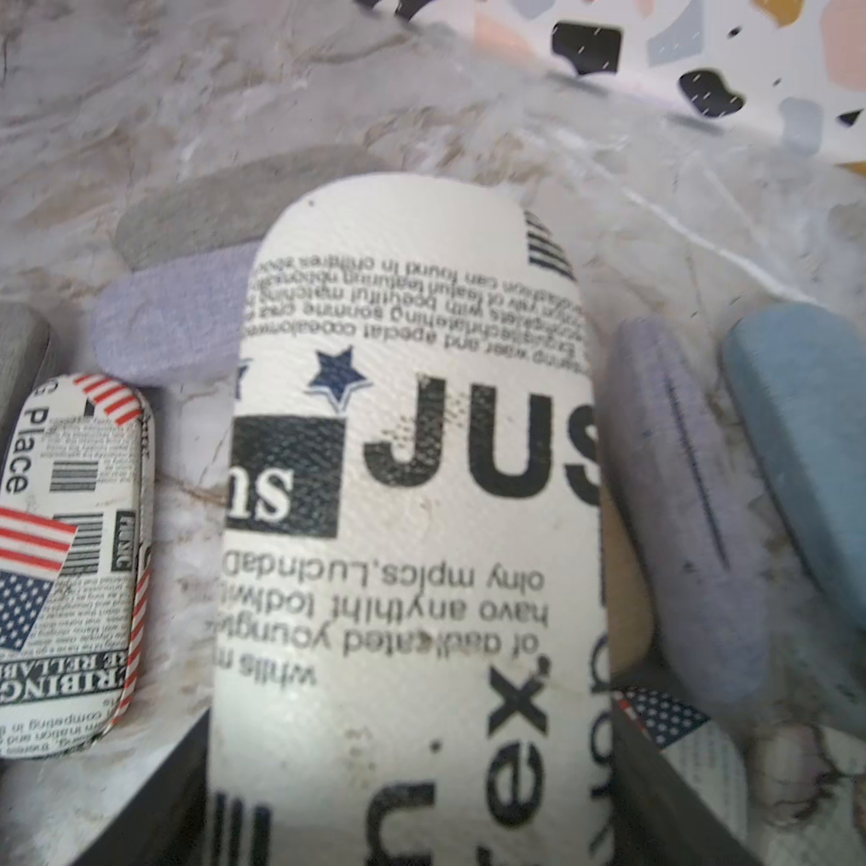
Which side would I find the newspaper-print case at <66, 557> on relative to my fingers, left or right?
Left.
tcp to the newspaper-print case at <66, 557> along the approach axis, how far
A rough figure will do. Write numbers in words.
One hundred seven millimetres.
